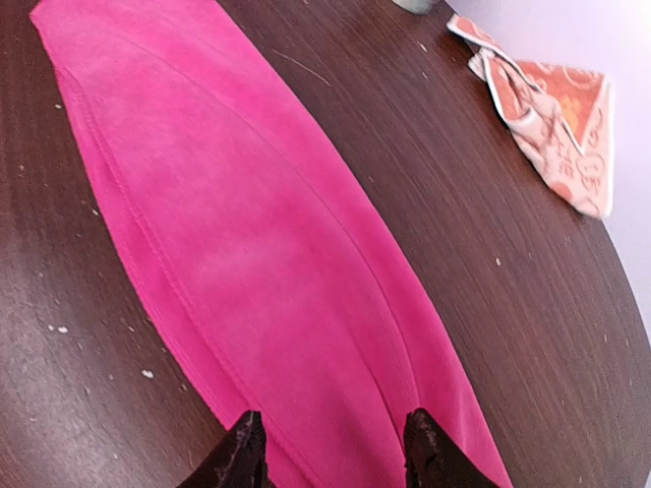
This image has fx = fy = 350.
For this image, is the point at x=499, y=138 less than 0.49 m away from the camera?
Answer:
Yep.
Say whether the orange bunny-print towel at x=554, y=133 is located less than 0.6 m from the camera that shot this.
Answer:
Yep.
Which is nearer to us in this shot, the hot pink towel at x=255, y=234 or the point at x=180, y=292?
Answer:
The closer one is the point at x=180, y=292.
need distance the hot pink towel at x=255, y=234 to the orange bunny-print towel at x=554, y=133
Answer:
Close to 0.349 m.
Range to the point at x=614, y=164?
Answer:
Somewhere near 0.361 m.
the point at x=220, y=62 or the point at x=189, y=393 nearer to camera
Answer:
The point at x=189, y=393 is closest.
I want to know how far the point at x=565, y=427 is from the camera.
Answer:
0.246 m from the camera.
